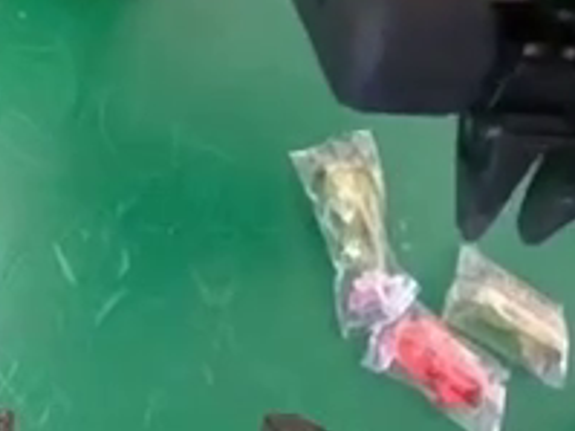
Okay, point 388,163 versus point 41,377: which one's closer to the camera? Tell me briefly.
Point 41,377 is in front.

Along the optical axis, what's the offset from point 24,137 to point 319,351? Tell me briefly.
About 2.4 inches further away.

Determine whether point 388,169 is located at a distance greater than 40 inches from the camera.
nope

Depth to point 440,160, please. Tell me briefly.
17.4 inches from the camera.

